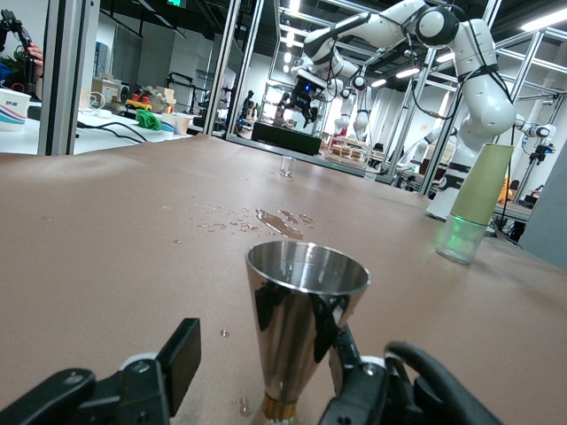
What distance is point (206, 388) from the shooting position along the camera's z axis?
0.700ft

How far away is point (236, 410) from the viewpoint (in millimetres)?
203

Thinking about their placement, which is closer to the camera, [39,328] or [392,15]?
[39,328]

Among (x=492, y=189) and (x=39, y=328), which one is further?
(x=492, y=189)

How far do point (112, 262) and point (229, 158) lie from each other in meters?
0.931

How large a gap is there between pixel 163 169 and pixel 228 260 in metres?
0.449

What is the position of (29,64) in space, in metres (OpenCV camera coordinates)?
(-1.023, -0.607, 1.359)

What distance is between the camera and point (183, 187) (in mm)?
669

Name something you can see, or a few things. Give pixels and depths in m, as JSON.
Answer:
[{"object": "tall yellow-green bottle", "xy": [474, 204], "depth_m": 0.650}, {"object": "shiny metal cup", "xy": [306, 328], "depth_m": 0.139}]

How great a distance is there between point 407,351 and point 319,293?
38 millimetres

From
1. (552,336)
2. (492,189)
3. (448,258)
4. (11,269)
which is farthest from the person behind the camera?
(448,258)

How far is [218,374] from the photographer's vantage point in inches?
8.91

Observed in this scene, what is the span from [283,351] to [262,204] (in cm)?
56.4

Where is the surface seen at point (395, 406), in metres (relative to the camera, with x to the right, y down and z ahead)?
(0.033, 0.058, 0.104)

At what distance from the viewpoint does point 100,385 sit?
0.361 feet

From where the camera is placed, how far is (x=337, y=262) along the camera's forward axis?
0.584 ft

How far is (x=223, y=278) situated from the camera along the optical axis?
35.7cm

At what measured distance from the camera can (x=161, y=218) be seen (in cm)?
47.7
